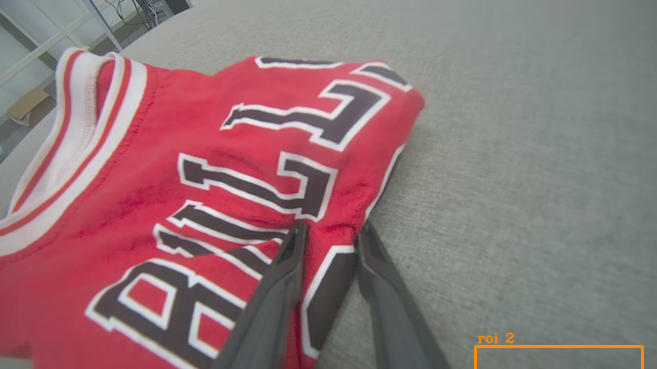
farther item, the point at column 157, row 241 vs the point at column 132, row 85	the point at column 132, row 85
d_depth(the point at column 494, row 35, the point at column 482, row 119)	2.4 centimeters
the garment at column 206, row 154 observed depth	10.2 centimeters
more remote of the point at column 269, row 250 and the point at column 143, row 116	the point at column 143, row 116
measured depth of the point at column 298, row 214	9.4 centimeters
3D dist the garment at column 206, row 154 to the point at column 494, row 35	14.9 centimeters
